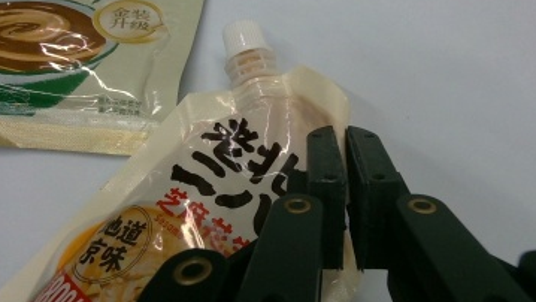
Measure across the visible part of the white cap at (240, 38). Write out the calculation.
Actual size ~ 1.6 cm
Opposite edges: (224, 42), (262, 33)
Size in the image = sqrt((262 - 224)**2 + (42 - 33)**2) = 39 px
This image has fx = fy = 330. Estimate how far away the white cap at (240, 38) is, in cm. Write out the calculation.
Distance from the camera = focal length * actual size / size in the image = 330 * 1.6 / 39 = 13.5 cm
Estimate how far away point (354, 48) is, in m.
0.16
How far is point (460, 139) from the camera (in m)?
0.14
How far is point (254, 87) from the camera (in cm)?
11.8
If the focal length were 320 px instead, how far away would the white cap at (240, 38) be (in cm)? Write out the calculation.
Distance from the camera = focal length * actual size / size in the image = 320 * 1.6 / 39 = 13.1 cm
